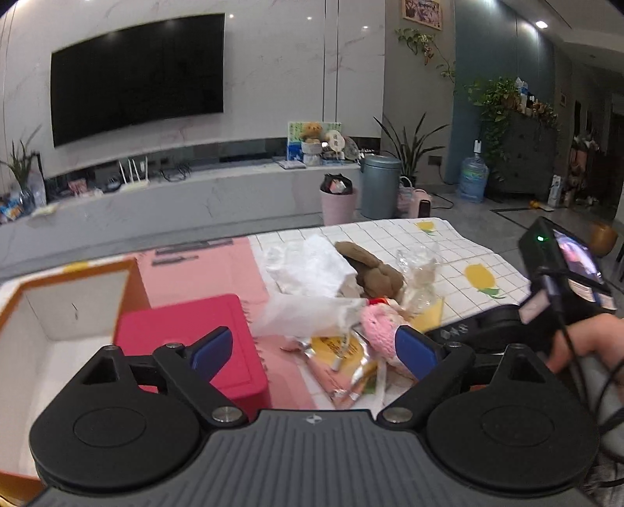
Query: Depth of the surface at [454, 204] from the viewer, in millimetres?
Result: 2229
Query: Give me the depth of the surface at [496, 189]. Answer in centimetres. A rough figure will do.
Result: 244
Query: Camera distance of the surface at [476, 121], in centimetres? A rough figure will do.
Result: 223
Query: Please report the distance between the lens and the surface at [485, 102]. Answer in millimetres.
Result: 2034
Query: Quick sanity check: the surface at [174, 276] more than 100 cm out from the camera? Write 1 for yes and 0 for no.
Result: 0
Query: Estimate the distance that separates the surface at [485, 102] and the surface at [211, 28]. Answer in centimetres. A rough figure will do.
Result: 233
